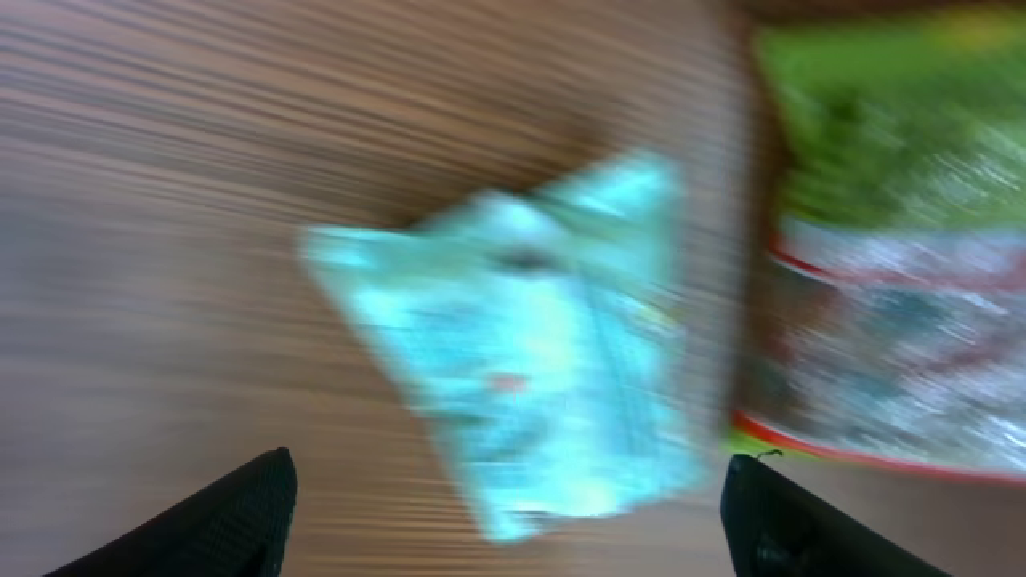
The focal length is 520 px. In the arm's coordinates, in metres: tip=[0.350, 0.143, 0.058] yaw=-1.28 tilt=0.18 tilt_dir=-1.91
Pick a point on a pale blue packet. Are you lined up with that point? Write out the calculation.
Pale blue packet: pixel (510, 305)
Spot straight below the gripper: (476, 292)
Error right in the picture ≈ 0.010 m
Error up in the picture ≈ -0.005 m
Picture right, in the arm's axes = (cos(yaw), sin(yaw)) = (cos(-1.28), sin(-1.28)) = (0.287, -0.958)
Picture up, in the arm's axes = (-sin(yaw), cos(yaw)) = (0.958, 0.287)
Move = error right * picture right + error up * picture up = 0.010 * (0.287, -0.958) + (-0.005) * (0.958, 0.287) = (-0.002, -0.011) m
Target = tip + move = (0.350, 0.143) + (-0.002, -0.011) = (0.348, 0.132) m
Distance to move = sqrt((-0.002)^2 + (-0.011)^2) = 0.011 m
Lined up (within 0.02 m)? 0.011 < 0.02, so yes
